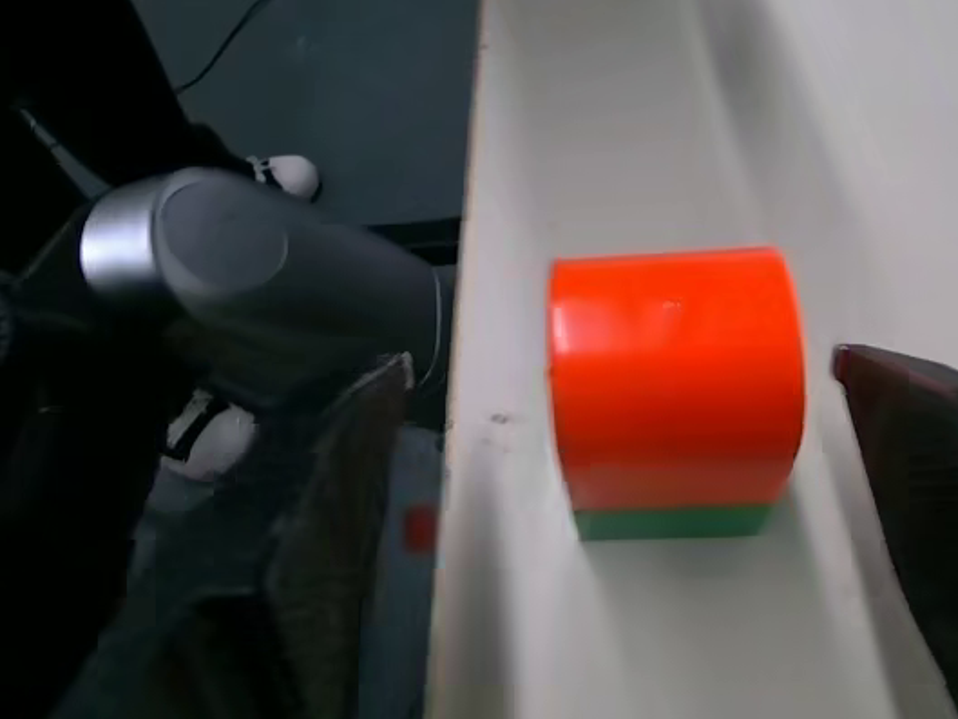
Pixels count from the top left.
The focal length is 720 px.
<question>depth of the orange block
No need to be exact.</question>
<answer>87 millimeters</answer>
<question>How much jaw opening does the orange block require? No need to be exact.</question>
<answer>30 millimeters</answer>
